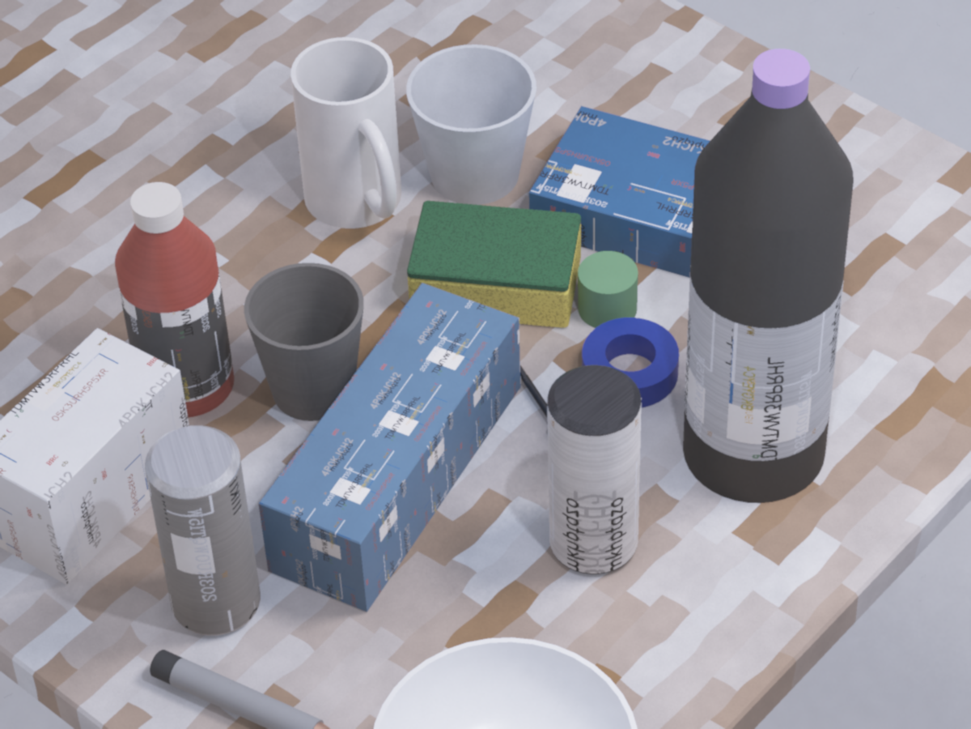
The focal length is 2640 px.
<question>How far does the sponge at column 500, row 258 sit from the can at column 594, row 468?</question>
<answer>about 0.24 metres</answer>
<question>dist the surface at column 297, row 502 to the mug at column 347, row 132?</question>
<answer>about 0.29 metres</answer>
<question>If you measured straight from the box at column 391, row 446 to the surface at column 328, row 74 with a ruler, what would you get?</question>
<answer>about 0.31 metres</answer>
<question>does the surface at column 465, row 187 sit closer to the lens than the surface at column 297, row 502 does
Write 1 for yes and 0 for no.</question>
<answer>0</answer>
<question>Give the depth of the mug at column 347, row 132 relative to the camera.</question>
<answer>about 1.71 metres</answer>
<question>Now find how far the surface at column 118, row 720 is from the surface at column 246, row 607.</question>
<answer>about 0.10 metres</answer>
